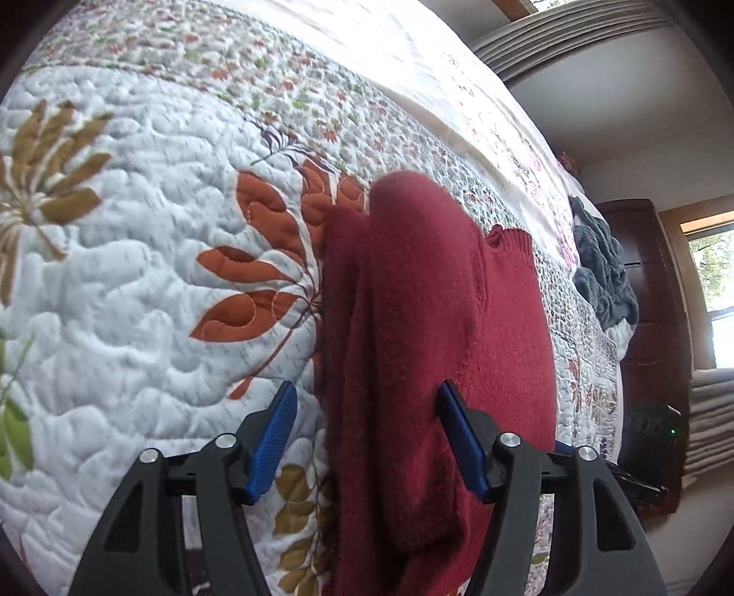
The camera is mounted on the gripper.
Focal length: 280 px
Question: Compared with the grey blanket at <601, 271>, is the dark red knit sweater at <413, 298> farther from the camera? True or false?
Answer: False

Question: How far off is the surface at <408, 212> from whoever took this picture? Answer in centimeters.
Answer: 12.2 cm

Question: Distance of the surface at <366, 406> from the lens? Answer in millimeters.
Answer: 119 mm

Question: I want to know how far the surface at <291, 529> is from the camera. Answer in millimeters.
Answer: 102 mm

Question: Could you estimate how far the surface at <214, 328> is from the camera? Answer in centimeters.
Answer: 10.4 cm

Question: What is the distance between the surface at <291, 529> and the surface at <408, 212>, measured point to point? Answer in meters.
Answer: 0.161 m

